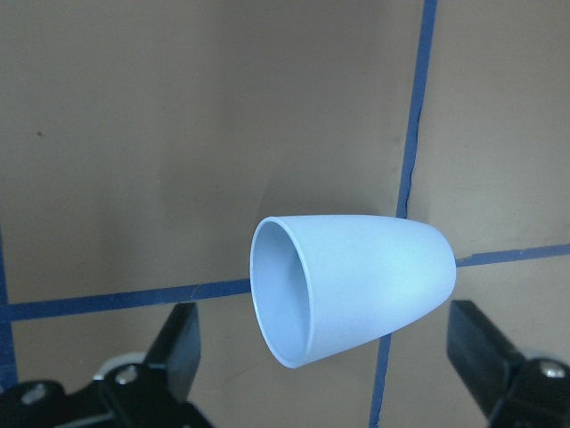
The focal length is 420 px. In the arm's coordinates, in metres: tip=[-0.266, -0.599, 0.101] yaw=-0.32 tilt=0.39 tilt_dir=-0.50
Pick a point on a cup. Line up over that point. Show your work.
Cup: pixel (339, 281)
Going straight down, the gripper lands at: (260, 245)
Gap right in the picture ≈ 0.023 m
Gap up in the picture ≈ -0.003 m
Picture right, in the arm's axes = (cos(yaw), sin(yaw)) = (cos(-0.32), sin(-0.32)) = (0.949, -0.315)
Picture up, in the arm's axes = (-sin(yaw), cos(yaw)) = (0.315, 0.949)
Move = gap right × picture right + gap up × picture up = 0.023 × (0.949, -0.315) + (-0.003) × (0.315, 0.949) = (0.021, -0.010) m
Target = tip + move = (-0.266, -0.599) + (0.021, -0.010) = (-0.245, -0.609) m
Distance to move = √(0.021² + (-0.010)²) = 0.023 m
Lined up before the move (within 0.02 m)? 0.023 ≥ 0.02, so no
